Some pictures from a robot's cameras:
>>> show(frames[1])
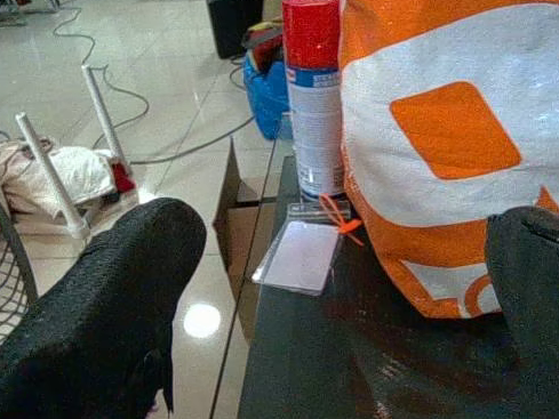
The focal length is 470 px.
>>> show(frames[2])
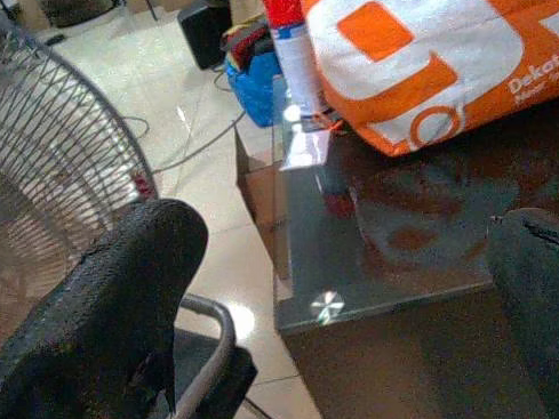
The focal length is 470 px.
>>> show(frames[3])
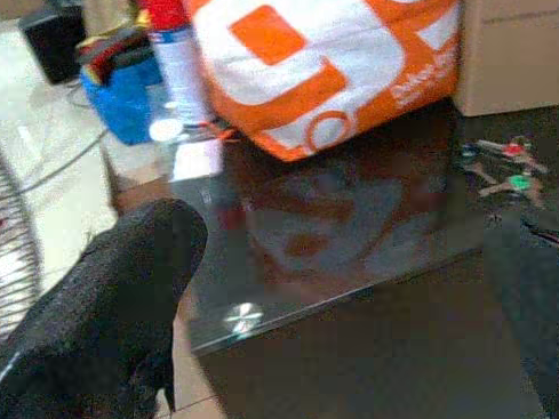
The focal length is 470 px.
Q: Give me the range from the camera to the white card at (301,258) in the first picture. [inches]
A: 15.6
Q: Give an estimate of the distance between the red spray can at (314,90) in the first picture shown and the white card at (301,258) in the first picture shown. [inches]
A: 5.6
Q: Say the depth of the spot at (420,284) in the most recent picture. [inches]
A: 15.9
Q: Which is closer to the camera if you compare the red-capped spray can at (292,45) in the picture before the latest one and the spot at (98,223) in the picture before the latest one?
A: spot at (98,223) in the picture before the latest one
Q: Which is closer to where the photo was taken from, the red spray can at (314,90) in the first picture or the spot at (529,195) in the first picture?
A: spot at (529,195) in the first picture
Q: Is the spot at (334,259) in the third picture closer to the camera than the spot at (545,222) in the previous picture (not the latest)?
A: No
